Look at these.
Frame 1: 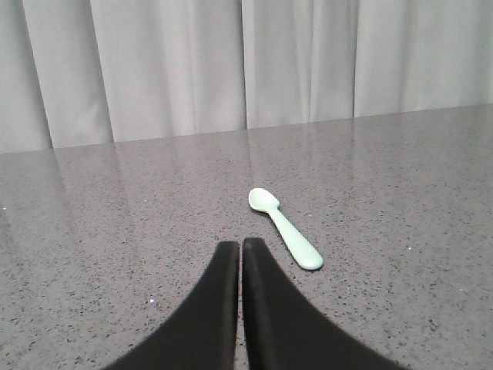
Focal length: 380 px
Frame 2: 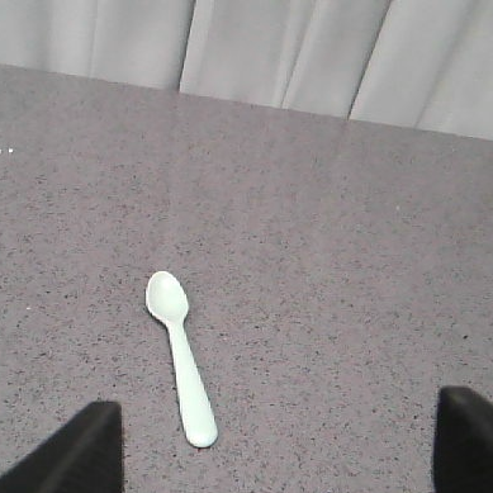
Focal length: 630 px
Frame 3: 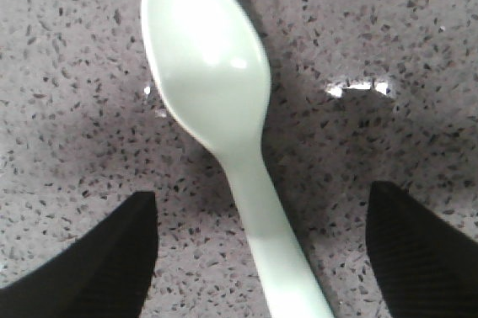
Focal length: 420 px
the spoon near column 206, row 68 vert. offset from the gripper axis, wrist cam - up 3.7 centimeters
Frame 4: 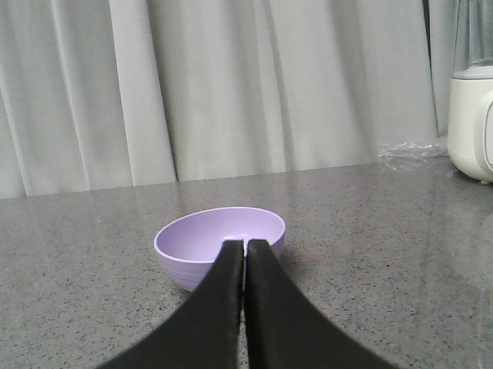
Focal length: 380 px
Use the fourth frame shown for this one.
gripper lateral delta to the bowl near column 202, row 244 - left 4.6 centimeters
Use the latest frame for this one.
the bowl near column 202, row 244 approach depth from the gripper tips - 27.7 centimeters
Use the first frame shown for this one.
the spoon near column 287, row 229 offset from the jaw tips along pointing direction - 22.4 centimeters
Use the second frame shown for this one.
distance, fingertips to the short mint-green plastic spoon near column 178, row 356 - 34.9 centimeters
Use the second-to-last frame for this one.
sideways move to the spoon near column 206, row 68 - left 1.6 centimeters
